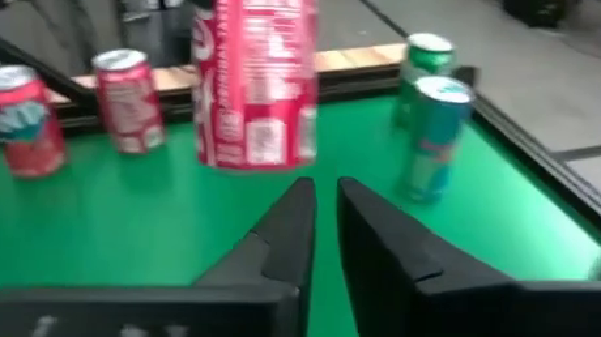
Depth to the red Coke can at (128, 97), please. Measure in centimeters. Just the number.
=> 48.8
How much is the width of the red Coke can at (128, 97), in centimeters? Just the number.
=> 6.5
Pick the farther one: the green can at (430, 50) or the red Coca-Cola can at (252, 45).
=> green can
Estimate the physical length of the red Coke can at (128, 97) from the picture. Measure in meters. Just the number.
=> 0.127
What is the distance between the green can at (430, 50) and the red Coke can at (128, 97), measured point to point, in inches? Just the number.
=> 14.6
